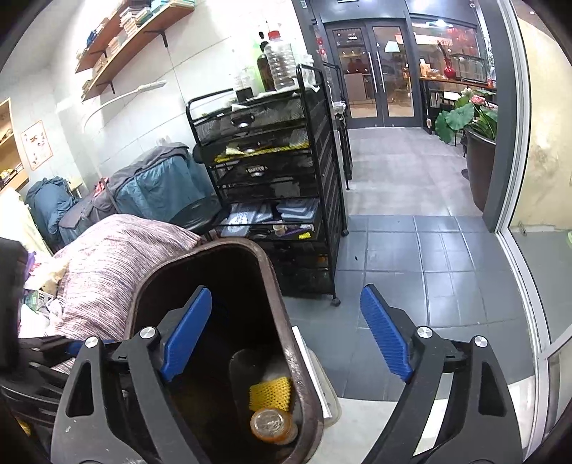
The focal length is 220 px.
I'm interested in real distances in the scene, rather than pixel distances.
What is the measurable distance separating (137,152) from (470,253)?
2321 mm

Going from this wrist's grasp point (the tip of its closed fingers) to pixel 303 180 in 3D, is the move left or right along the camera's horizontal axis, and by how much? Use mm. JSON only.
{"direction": "right", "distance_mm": 45}

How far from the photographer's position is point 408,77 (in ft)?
8.616

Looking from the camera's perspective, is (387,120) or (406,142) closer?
(406,142)

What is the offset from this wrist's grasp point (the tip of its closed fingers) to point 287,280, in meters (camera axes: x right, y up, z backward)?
(-0.001, -0.172, -0.790)

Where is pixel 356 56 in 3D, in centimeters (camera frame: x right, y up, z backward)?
(117.0, 295.9, -272.9)

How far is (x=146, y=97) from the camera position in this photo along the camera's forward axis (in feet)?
3.342

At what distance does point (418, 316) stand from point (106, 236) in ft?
3.435

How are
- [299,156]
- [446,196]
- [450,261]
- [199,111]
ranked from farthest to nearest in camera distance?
[446,196] → [199,111] → [450,261] → [299,156]

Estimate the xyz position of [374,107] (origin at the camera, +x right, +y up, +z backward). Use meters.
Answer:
(1.541, 2.181, -3.215)

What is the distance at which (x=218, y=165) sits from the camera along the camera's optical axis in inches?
24.70

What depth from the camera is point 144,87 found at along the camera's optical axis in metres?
0.738

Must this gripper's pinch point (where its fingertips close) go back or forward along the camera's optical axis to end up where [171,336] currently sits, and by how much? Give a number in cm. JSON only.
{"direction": "back", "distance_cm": 6.0}

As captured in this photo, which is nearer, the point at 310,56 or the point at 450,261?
the point at 310,56

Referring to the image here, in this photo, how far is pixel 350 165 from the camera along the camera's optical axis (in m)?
2.053

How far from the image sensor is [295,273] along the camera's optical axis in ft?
2.865

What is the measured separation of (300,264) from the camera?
0.828 metres

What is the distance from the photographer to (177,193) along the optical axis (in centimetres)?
99.7

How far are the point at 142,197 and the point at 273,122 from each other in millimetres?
688

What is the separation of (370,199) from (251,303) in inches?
57.41

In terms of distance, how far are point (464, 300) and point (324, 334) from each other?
661mm

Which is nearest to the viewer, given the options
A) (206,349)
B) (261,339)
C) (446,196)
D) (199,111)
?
(206,349)

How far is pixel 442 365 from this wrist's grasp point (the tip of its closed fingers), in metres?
0.095

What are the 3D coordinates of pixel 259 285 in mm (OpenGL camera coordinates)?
(-43, -83, -325)

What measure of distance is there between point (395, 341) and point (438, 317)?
0.933 meters

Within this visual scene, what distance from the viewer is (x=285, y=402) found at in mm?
336

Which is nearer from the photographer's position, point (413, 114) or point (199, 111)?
point (199, 111)
